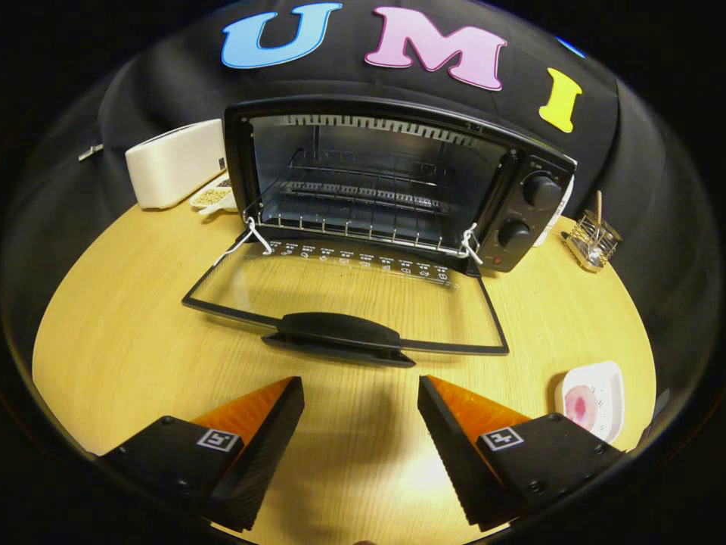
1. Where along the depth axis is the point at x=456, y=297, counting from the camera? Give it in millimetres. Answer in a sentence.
The distance from the camera to the point at x=456, y=297 is 266 millimetres.
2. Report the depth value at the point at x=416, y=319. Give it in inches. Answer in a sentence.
In camera coordinates, the point at x=416, y=319 has a depth of 9.6 inches.
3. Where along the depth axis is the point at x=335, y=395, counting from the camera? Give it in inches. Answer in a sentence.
From the viewpoint of this photo, the point at x=335, y=395 is 7.2 inches away.
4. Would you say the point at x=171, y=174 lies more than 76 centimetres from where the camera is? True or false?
False
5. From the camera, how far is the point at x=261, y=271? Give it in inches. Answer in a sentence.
Measured from the camera, the point at x=261, y=271 is 10.7 inches away.
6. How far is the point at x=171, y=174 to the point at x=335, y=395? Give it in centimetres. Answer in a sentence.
The distance from the point at x=171, y=174 to the point at x=335, y=395 is 47.7 centimetres.
